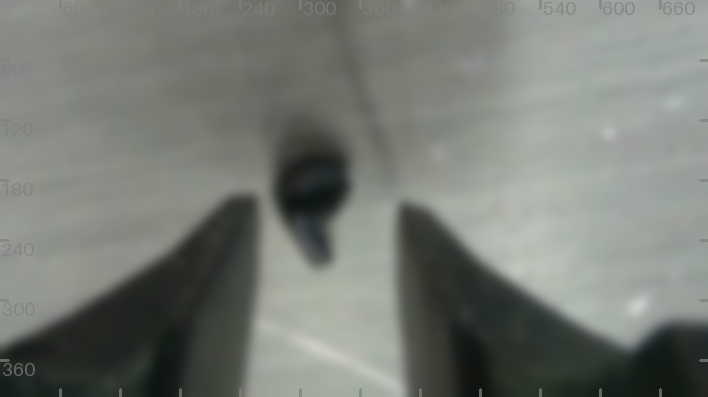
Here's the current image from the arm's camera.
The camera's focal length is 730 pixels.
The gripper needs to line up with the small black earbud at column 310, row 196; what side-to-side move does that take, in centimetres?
Left by 0.3 centimetres.

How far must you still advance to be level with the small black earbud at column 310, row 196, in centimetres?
0.6 centimetres.

